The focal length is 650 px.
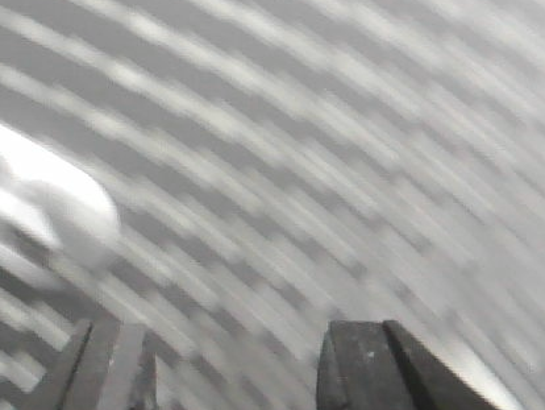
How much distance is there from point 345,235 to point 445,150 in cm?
4.2

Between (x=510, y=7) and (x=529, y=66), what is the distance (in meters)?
0.020

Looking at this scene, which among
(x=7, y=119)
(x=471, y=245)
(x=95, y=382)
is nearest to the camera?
(x=95, y=382)

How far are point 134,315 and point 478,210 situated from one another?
0.115 metres

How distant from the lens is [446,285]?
8.51 inches

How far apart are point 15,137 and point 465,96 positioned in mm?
139

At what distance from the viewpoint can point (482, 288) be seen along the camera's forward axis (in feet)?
0.714

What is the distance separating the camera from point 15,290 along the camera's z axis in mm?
196

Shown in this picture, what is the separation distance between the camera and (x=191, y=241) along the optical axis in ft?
0.663

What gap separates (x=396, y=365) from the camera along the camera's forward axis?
96mm

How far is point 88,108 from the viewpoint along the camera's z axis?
19.4cm

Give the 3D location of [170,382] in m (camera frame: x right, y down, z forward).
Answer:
(-0.033, 0.057, 0.209)

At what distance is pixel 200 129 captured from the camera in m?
0.199

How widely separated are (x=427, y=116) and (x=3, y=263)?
138 mm

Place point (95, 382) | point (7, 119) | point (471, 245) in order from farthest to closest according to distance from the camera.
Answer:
1. point (471, 245)
2. point (7, 119)
3. point (95, 382)

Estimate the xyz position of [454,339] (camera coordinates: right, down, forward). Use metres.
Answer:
(0.059, 0.044, 0.218)

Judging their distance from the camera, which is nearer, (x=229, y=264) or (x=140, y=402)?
(x=140, y=402)

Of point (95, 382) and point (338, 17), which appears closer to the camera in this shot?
point (95, 382)

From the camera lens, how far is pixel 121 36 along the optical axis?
19.3 cm

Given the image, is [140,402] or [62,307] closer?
[140,402]

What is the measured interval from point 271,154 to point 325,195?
0.021 metres

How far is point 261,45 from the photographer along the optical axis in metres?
0.199

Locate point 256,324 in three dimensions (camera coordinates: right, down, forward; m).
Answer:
(-0.005, 0.038, 0.207)
